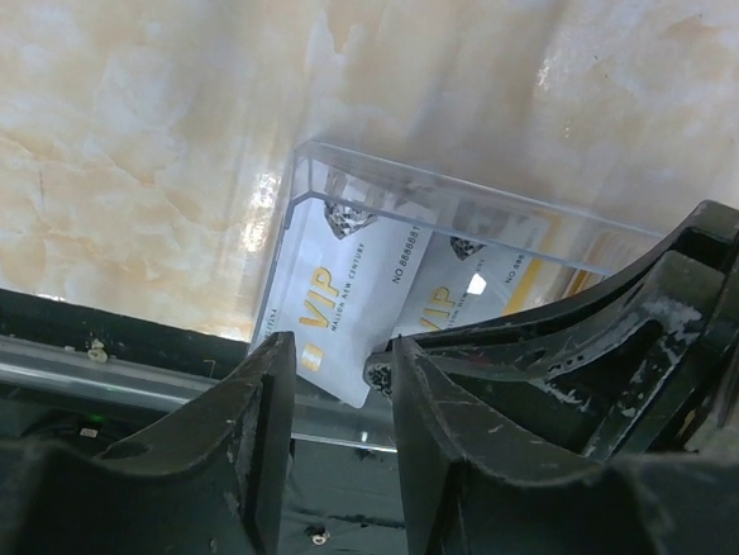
Prompt: Distance of the spot at x=577, y=199 from the lens?
Response: 23.4 centimetres

Prompt: Which object, the spot at x=358, y=376 or the spot at x=192, y=122, has more distance to the camera?
Response: the spot at x=358, y=376

Prompt: how far away is the spot at x=95, y=298 from the spot at x=254, y=516
Response: 18.3 centimetres

Prompt: Which one's further back, the spot at x=254, y=516 or the spot at x=105, y=388?
Response: the spot at x=105, y=388

Prompt: From this vantage point, how far off is the spot at x=276, y=294?
Response: 22.1 centimetres

Prompt: Calculate the distance from the spot at x=358, y=376 to the spot at x=105, y=388.
Response: 12.5 centimetres

Prompt: Find the depth of the spot at x=95, y=298.
Response: 23.3 centimetres

Prompt: how far apart the spot at x=276, y=294 and the spot at x=192, y=122
Response: 7.4 centimetres

